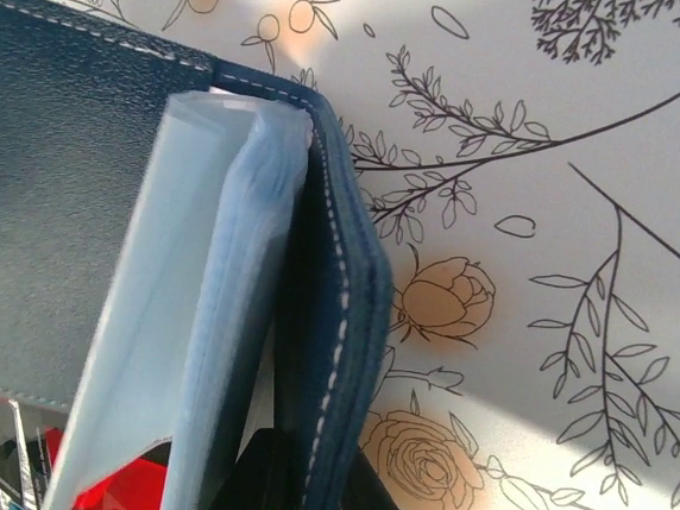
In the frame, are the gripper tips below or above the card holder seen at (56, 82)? Below.
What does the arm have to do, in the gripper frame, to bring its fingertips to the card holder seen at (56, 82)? 5.3 centimeters left; 6.2 centimeters up; 3.9 centimeters forward.
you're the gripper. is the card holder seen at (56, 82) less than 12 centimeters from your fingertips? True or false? True.
